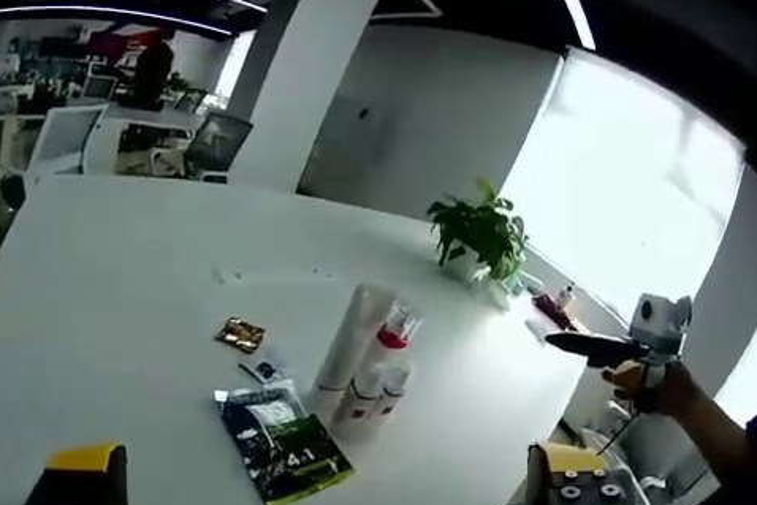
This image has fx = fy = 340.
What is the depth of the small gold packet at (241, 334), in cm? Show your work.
True span ≈ 6.1 cm
Endpoints: (224, 326), (260, 343)
Apparent span = √((260 − 224)² + (343 − 326)²) = 40 px
Depth = focal length × true span / apparent span = 340 × 6.1 / 40 = 51.9 cm
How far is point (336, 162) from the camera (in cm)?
359.4
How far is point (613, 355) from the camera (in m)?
0.300
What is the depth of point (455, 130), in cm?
253.8
